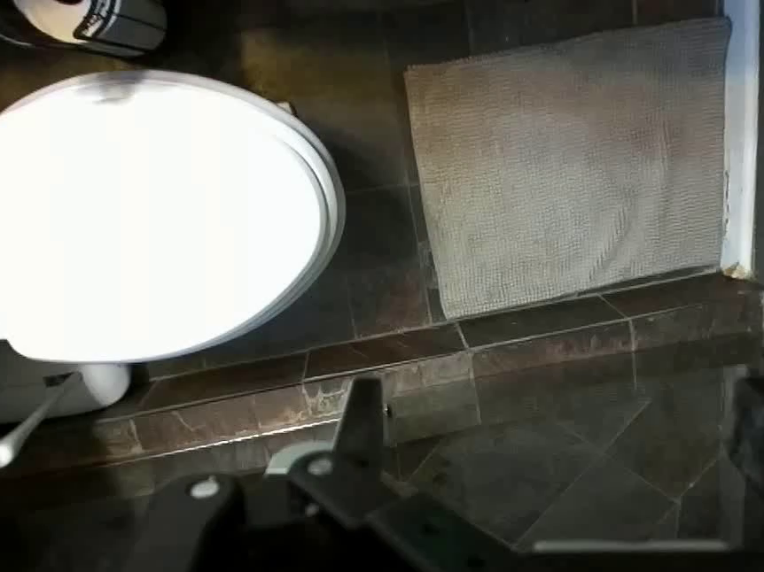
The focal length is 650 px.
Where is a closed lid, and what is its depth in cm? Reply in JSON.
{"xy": [139, 221], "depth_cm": 81.2}
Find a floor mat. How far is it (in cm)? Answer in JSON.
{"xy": [574, 167], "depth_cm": 124.0}
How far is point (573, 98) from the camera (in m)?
1.197
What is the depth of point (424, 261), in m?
1.279
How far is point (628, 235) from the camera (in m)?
1.298
